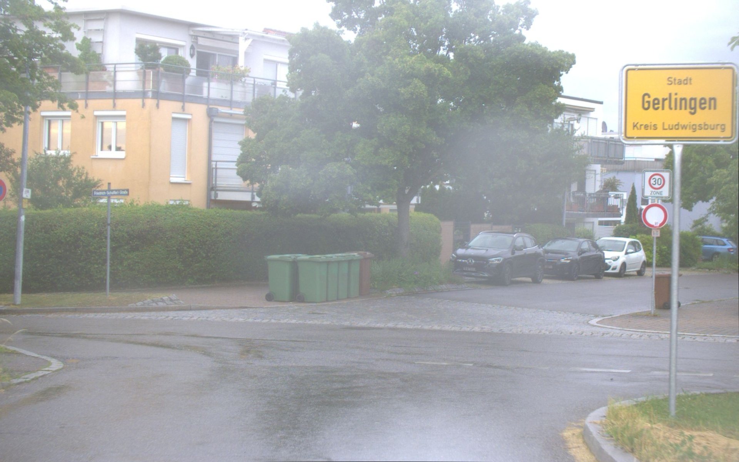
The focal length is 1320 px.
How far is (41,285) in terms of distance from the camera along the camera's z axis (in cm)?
3489

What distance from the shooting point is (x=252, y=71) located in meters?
45.2

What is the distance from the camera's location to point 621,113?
10950 millimetres

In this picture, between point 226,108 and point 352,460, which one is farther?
point 226,108

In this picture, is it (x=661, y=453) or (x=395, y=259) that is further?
(x=395, y=259)

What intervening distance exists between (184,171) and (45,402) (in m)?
30.0

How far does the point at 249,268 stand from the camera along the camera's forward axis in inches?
1385

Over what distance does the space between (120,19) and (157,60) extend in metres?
3.75

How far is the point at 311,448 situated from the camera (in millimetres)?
9180

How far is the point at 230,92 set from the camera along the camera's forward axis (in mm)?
43432

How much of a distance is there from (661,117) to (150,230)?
982 inches

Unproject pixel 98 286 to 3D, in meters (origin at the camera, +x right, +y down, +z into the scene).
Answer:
(-7.09, 1.56, 34.77)

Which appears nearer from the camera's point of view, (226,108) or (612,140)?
(612,140)

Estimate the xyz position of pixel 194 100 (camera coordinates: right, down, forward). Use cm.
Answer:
(-546, -395, 4178)

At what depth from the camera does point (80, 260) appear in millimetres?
34805

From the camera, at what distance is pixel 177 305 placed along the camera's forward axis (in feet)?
92.2

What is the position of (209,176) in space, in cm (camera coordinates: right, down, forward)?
(-508, -161, 4254)

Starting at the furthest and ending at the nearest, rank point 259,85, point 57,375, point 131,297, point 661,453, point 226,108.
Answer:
point 259,85 → point 226,108 → point 131,297 → point 57,375 → point 661,453

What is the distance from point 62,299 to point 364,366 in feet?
48.3

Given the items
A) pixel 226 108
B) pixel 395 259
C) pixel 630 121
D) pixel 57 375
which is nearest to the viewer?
pixel 630 121

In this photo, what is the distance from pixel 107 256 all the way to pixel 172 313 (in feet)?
24.0

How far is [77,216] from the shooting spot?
116ft

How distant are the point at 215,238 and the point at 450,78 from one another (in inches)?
303
